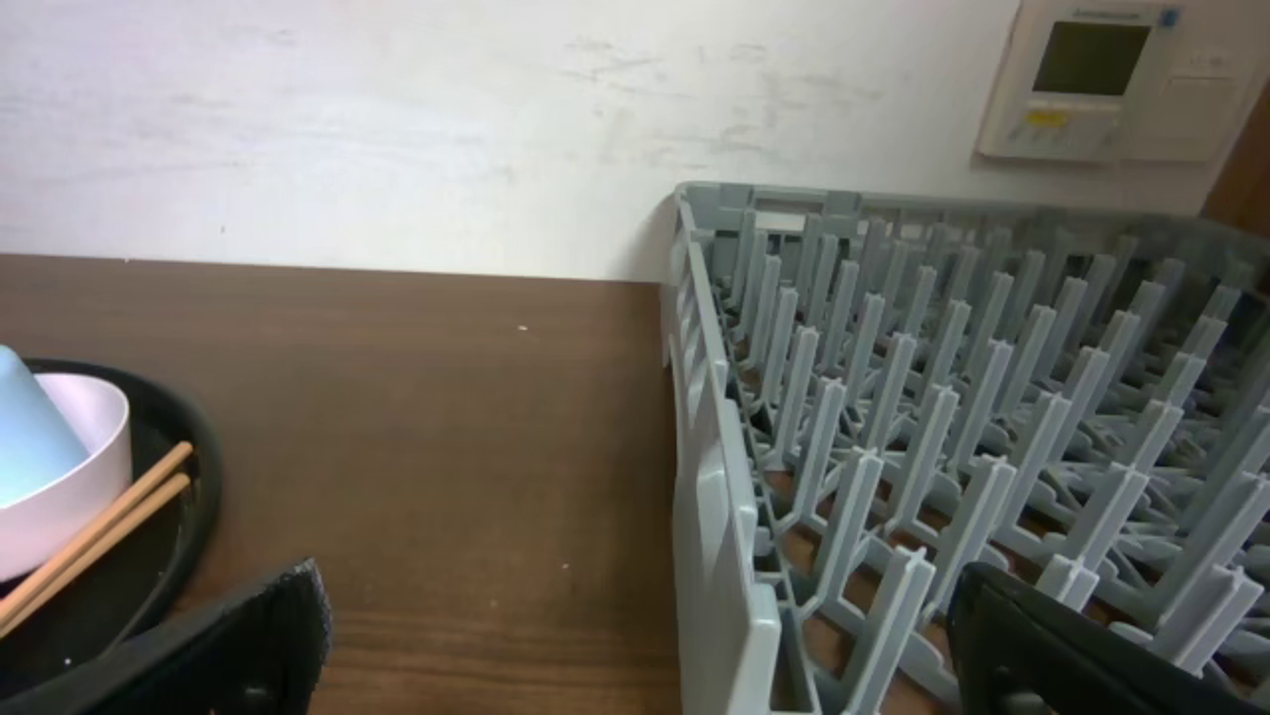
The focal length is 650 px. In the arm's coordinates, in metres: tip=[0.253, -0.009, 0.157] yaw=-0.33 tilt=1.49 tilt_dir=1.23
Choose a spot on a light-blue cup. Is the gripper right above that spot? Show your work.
Light-blue cup: at (42, 447)
Where the gripper would land: below the image
Gap right in the image ≈ -0.264 m
Gap up in the image ≈ 0.168 m
Image right, in the arm's axes = (cos(yaw), sin(yaw)) = (cos(-0.33), sin(-0.33)) = (0.946, -0.324)
Image up, in the arm's axes = (-sin(yaw), cos(yaw)) = (0.324, 0.946)
Move = gap right * image right + gap up * image up = -0.264 * (0.946, -0.324) + 0.168 * (0.324, 0.946) = (-0.195, 0.244) m
Target = tip + move = (0.253, -0.009) + (-0.195, 0.244) = (0.058, 0.235) m
Length of the move = sqrt((-0.195)^2 + 0.244^2) = 0.312 m
Lined up (within 0.02 m)? 0.312 >= 0.02, so no
